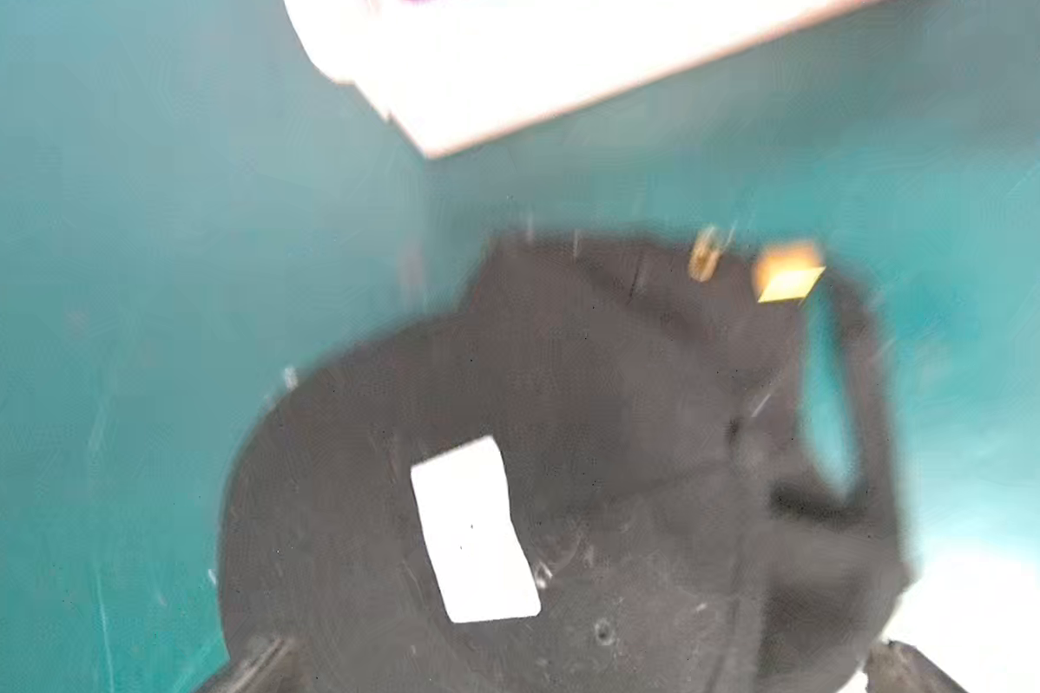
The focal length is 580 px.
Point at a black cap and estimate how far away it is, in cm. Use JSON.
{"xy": [720, 579], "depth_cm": 17.0}
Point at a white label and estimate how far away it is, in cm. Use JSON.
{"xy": [460, 485], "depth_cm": 19.3}
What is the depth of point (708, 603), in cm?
16.7
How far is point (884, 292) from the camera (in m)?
0.25
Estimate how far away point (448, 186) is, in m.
0.27
